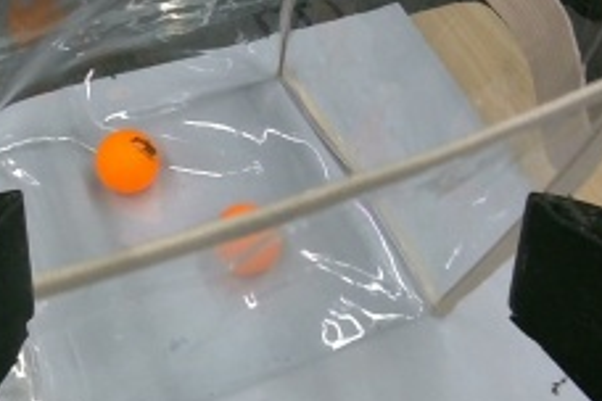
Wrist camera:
Looking at the picture, what's the actual width of the orange ball @ (128, 156)? Measure in cm.
Answer:
4.0
